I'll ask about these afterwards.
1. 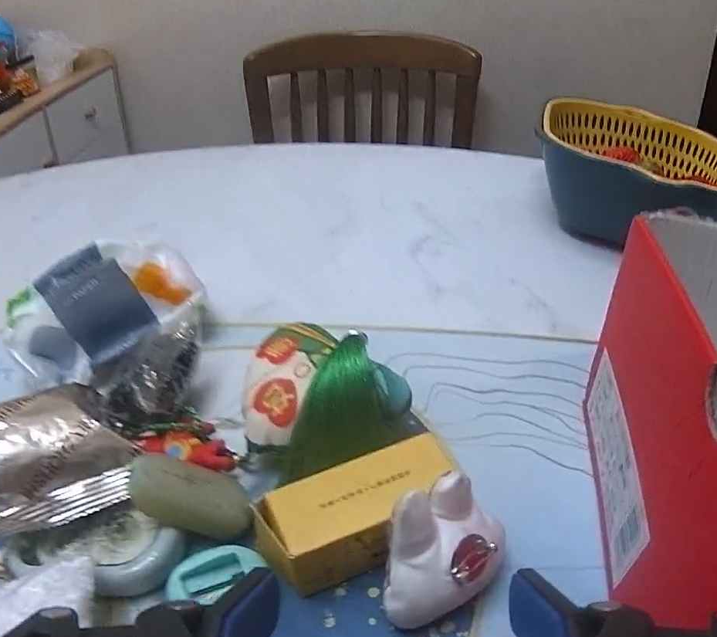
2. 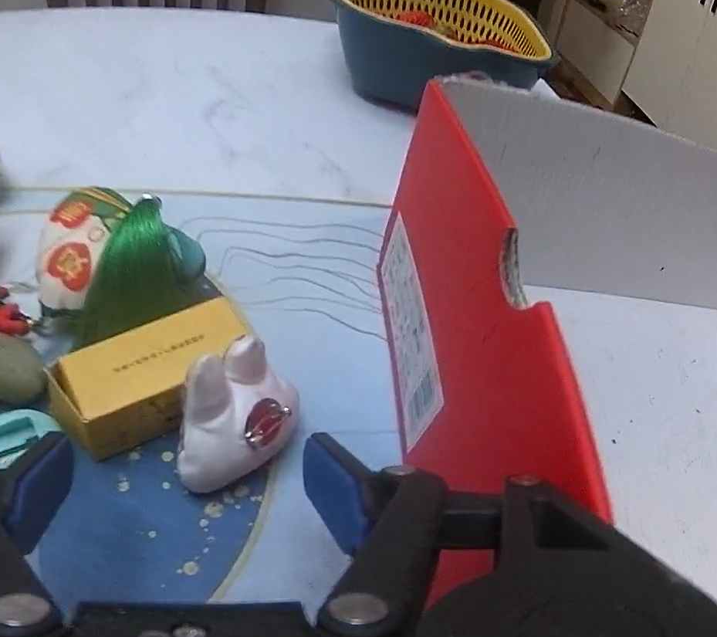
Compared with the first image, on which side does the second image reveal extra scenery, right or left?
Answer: right
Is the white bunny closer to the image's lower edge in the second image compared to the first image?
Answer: no
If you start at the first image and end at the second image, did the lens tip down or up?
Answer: down
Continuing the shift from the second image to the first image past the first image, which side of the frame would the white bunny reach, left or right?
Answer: right
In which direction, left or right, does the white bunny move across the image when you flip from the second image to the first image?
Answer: right
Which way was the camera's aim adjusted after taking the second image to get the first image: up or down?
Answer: up
